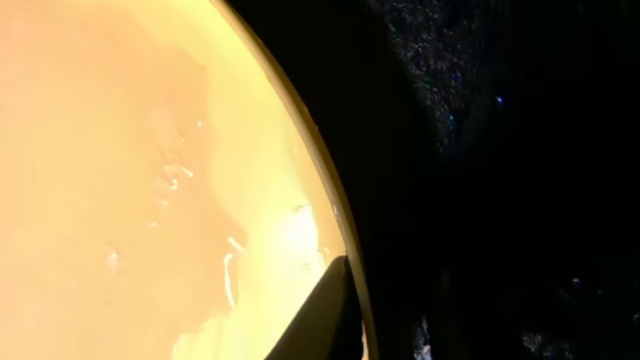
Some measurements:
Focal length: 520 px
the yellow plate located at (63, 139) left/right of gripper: Left.
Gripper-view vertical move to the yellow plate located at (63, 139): Up.
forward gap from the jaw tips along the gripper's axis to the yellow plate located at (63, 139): 0.035m.
